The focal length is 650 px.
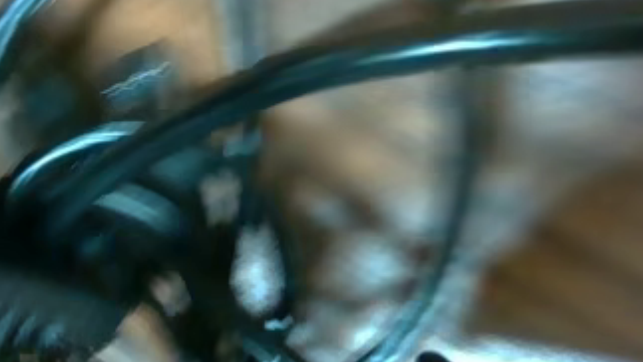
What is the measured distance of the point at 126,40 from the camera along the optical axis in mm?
115

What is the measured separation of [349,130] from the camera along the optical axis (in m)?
0.104

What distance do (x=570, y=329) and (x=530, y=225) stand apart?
0.056 feet

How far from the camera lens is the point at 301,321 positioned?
12.1 cm

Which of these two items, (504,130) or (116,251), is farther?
(116,251)

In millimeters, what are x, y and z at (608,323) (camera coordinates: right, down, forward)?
(41, 20, 100)

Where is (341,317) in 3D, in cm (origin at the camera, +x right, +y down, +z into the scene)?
(0.3, 2.4, 11.8)

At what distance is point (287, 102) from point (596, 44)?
4.6 cm

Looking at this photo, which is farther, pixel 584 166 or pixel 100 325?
pixel 100 325

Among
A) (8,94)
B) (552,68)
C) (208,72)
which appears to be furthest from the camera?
(8,94)

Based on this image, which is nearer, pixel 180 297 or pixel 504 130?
pixel 504 130

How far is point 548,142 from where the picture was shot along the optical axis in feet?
0.307

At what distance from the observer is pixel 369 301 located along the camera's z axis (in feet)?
0.375

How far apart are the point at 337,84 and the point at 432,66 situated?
0.014 metres

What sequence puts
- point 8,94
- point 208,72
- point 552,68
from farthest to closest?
point 8,94
point 208,72
point 552,68

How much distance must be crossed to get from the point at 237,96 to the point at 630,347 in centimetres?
6.9

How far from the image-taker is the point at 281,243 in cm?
11.6

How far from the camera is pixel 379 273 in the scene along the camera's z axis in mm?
112

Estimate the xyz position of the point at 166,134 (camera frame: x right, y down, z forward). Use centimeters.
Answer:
(-2.7, -0.8, 10.9)

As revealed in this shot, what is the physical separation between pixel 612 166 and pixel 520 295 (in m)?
0.024

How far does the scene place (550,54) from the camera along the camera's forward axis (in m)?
0.089

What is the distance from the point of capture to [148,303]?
12.6 centimetres
